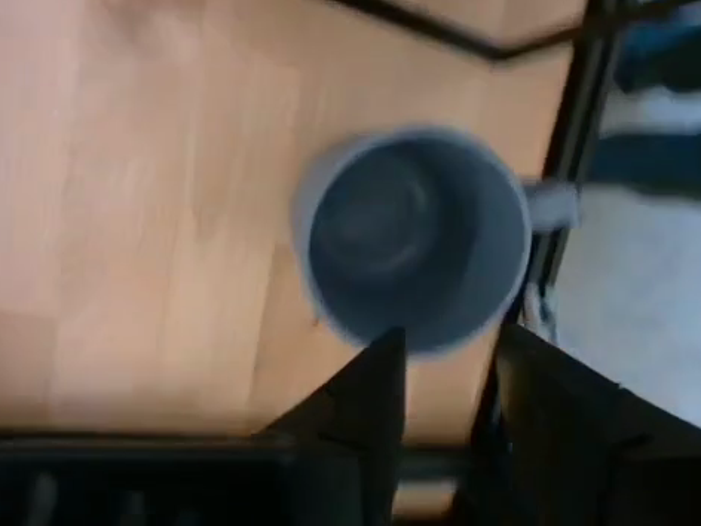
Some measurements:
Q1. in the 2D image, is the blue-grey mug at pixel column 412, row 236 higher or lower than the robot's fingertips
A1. The blue-grey mug at pixel column 412, row 236 is higher in the 2D image.

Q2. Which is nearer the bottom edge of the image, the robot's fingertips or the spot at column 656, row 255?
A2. The robot's fingertips are nearer the bottom of the image than the spot at column 656, row 255.

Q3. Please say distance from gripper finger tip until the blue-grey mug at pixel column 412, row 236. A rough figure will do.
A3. Something like 16 cm.

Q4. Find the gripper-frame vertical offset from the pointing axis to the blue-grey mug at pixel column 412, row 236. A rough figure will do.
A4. Go 2 cm down.

